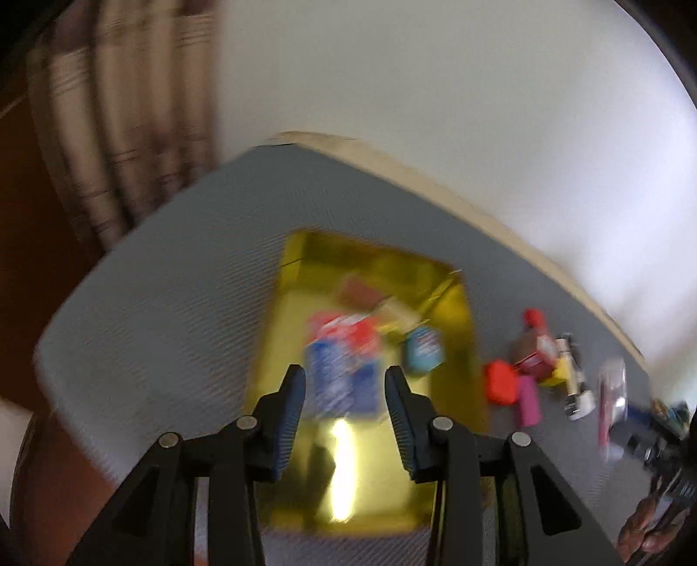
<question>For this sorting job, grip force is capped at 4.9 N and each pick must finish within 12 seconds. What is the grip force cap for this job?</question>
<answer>The grip force is capped at 4.9 N.</answer>
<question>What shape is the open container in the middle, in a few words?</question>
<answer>Rectangular with raised sides</answer>
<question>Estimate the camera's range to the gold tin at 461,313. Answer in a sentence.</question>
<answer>The estimated depth of the gold tin at 461,313 from the camera is 23.8 cm.</answer>
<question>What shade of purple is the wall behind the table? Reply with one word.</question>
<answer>White</answer>
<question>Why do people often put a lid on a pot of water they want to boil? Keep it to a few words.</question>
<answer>To trap heat and boil faster</answer>
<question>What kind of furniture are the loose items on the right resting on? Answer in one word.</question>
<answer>Table</answer>
